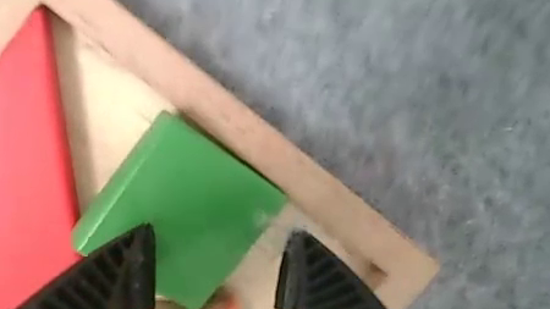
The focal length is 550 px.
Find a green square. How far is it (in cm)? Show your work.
Location: (208, 207)
Opposite edges: (116, 172), (236, 265)
Size in pixels = sqrt((236 - 116)^2 + (265 - 172)^2) = 152 px
Real size ≈ 3.6 cm
Distance from the camera = focal length * real size / size in pixels = 550 * 3.6 / 152 = 13.0 cm
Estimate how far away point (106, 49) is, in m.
0.122
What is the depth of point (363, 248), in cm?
13.6
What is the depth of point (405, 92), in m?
0.137
